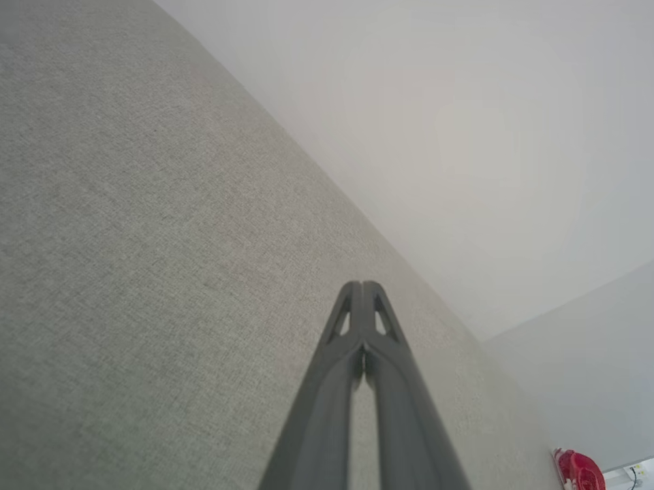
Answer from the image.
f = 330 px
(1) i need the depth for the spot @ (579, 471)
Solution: About 0.472 metres
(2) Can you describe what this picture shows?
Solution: A grey two-fingered gripper points across a plain, textured greyish surface beside pale walls, with a bright red object in the bottom right corner.
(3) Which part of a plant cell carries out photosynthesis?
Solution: The chloroplast.
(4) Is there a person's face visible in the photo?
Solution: No, there isn't.
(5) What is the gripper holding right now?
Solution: Nothing that can be seen.
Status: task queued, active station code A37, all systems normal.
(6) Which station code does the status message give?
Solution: The active station code is A37.
